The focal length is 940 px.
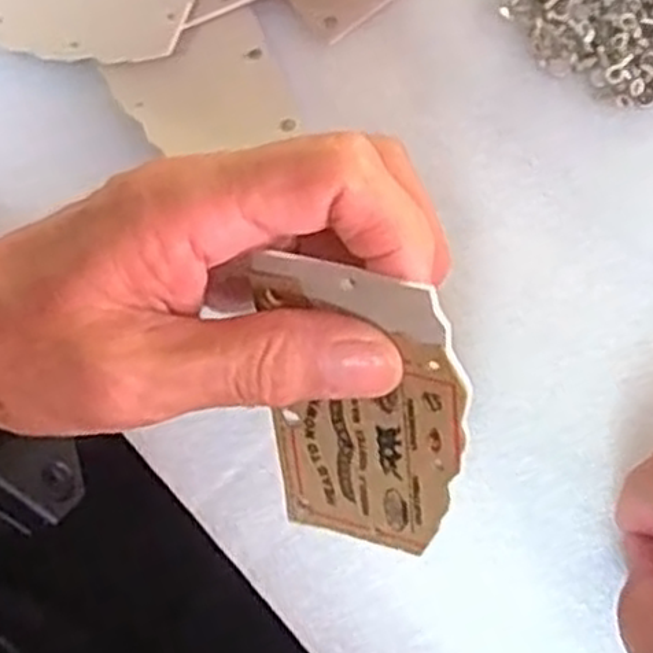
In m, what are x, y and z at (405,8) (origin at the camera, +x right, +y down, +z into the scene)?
(0.028, -0.112, 0.329)

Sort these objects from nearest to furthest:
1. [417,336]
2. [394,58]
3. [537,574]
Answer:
[417,336] < [537,574] < [394,58]

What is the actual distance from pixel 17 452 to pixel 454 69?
189mm

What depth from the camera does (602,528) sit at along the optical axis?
283 millimetres

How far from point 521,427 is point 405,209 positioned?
0.112 m

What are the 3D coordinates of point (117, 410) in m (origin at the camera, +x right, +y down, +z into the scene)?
(-0.047, 0.019, 0.212)

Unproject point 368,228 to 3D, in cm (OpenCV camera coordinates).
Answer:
(0.9, -2.1, 20.5)

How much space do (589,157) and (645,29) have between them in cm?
5.0

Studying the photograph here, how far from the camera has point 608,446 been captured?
0.951ft

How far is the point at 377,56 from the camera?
0.326 metres

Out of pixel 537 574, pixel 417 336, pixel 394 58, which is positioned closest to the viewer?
pixel 417 336

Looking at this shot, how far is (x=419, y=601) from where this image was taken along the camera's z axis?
28.4 cm

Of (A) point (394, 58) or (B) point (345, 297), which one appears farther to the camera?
(A) point (394, 58)

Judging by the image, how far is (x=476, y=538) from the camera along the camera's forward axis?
0.938ft

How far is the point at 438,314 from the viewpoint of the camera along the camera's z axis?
20.8cm

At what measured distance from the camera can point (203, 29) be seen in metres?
0.320

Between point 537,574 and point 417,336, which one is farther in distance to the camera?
point 537,574

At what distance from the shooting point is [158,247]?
206 millimetres

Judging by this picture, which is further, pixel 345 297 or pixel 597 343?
pixel 597 343

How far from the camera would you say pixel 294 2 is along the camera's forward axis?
1.068ft

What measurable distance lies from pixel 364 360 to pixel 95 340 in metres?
0.061

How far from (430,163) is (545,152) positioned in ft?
0.127

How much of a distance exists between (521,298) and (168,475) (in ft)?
0.412
